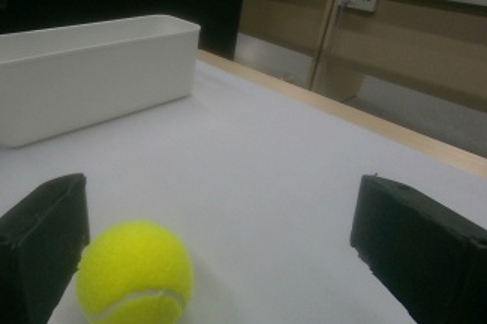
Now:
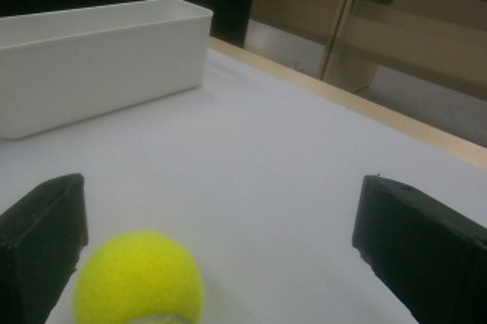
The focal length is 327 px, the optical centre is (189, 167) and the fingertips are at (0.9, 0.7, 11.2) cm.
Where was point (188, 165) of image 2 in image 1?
[180, 168]
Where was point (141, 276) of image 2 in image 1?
[136, 256]
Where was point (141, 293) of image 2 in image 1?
[137, 270]
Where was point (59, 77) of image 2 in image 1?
[57, 88]
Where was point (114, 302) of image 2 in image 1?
[113, 278]
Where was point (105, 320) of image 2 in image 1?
[105, 295]
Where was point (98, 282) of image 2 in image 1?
[98, 263]
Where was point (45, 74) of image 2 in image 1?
[45, 85]
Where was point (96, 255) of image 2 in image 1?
[96, 241]
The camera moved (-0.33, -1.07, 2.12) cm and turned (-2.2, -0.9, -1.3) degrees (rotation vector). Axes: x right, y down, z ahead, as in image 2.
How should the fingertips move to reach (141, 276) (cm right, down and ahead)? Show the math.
In image 1: (136, 256)
Lens distortion: small
Without the rotation = (136, 256) rotated by (2.2, 0.9, 1.3) degrees = (140, 241)
Parallax in y = 241 - 276 = -35 px
Pixels from centre = 241 - 167 = 74 px
Depth = (focal length · move down - pixels from centre · move ahead) / parallax = (327 · (-1.07) - 74 · 2.12) / (-35) = (-349.89 - 156.88) / (-35) = -506.77 / (-35) = 14.5 cm
Right of the camera = (x - centre x) · depth / focal length = (141 - 189) · 14.5 / 327 = -2.1 cm
Down from the camera = (y - centre y) · depth / focal length = (276 - 167) · 14.5 / 327 = 4.8 cm
From the fingertips = (right, down, depth) - fingertips = (-2.1, 4.8, 14.5) - (0.9, 0.7, 11.2) = (-3.0, 4.1, 3.3) cm
Would the fingertips close on that exact spot? no
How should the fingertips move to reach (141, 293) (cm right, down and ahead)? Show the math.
In image 1: (137, 270)
Lens distortion: small
Without the rotation = (137, 270) rotated by (2.2, 0.9, 1.3) degrees = (141, 255)
Parallax in y = 255 - 293 = -38 px
Pixels from centre = 255 - 167 = 88 px
Depth = (focal length · move down - pixels from centre · move ahead) / parallax = (327 · (-1.07) - 88 · 2.12) / (-38) = (-349.89 - 186.56) / (-38) = -536.45 / (-38) = 14.1 cm
Right of the camera = (x - centre x) · depth / focal length = (141 - 189) · 14.1 / 327 = -2.1 cm
Down from the camera = (y - centre y) · depth / focal length = (293 - 167) · 14.1 / 327 = 5.4 cm
From the fingertips = (right, down, depth) - fingertips = (-2.1, 5.4, 14.1) - (0.9, 0.7, 11.2) = (-3.0, 4.7, 2.9) cm
Would the fingertips close on that exact spot? no
